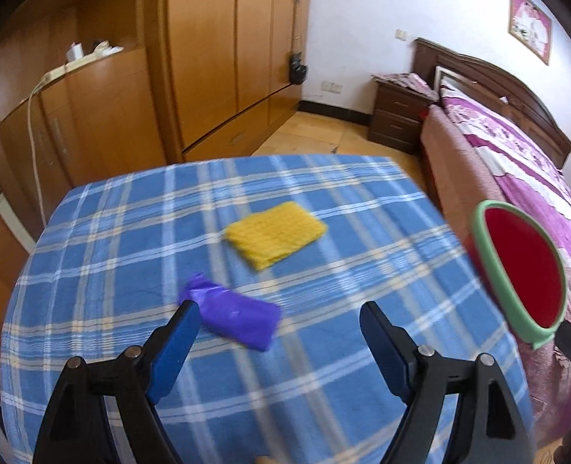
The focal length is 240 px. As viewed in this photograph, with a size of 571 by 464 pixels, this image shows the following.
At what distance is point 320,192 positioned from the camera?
0.284 meters

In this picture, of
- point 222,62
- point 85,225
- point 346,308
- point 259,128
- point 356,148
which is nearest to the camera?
point 346,308

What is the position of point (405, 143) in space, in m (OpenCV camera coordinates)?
(0.941, -0.699, 1.577)

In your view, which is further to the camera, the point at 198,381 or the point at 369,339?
the point at 198,381

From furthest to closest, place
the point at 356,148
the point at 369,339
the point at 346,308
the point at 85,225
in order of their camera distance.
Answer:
the point at 356,148 → the point at 85,225 → the point at 346,308 → the point at 369,339

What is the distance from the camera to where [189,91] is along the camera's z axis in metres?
0.638

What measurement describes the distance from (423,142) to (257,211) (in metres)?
1.589

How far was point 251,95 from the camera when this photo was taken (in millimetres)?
1056

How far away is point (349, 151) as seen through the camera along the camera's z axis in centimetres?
154.0

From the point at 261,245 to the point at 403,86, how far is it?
1.778 meters

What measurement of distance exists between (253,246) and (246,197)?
0.085 m

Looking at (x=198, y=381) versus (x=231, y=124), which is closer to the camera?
(x=198, y=381)

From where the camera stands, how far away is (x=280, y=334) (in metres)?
0.164

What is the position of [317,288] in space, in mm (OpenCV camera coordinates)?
(27, 48, 193)

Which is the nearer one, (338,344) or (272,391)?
(272,391)

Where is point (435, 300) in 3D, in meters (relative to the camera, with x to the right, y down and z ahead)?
(0.146, 0.065, 0.188)

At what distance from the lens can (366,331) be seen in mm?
99

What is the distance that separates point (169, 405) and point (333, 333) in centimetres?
13.6

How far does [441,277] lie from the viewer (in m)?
0.206

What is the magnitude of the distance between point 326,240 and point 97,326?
0.771 feet

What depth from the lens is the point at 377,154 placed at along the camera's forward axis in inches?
60.95

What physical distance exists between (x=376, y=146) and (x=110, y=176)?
172.9cm

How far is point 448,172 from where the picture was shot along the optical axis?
938 mm
